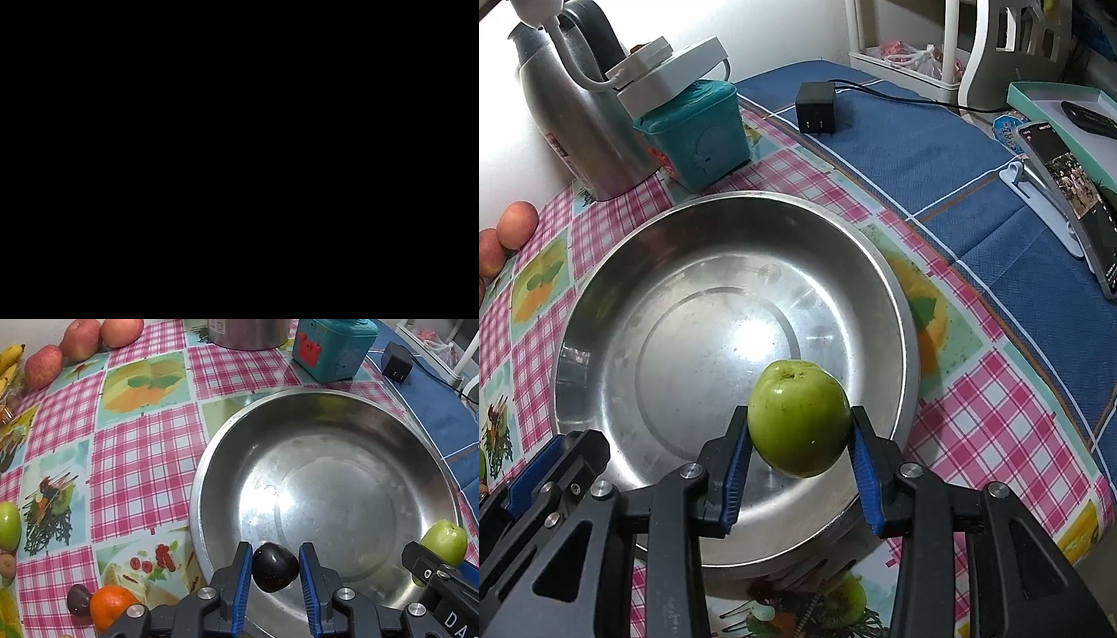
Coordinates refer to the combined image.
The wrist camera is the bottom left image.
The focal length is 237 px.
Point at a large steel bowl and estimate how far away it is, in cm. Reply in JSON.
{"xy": [231, 431], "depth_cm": 18.0}
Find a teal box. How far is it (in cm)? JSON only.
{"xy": [332, 344], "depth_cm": 21.5}
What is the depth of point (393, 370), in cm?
28.9
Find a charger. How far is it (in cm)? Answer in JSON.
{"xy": [396, 364], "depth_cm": 27.8}
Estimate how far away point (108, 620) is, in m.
0.106
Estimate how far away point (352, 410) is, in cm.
22.2
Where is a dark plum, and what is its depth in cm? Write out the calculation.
Position in the image: (274, 571)
Edge pixels: (254, 582), (290, 551)
Apparent size = √((290 − 254)² + (582 − 551)²) = 48 px
True size ≈ 2.3 cm
Depth = focal length × true size ÷ apparent size = 237 × 2.3 ÷ 48 = 11.4 cm
